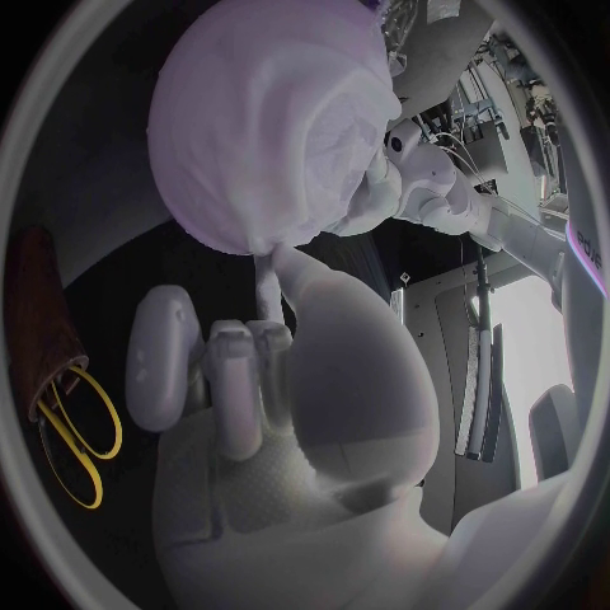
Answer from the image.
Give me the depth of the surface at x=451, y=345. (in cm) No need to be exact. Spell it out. One hundred thirty-three centimetres.
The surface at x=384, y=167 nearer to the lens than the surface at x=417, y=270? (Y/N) Y.
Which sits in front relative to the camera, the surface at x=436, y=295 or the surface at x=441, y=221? The surface at x=441, y=221.
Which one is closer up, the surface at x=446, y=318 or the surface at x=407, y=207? The surface at x=407, y=207.
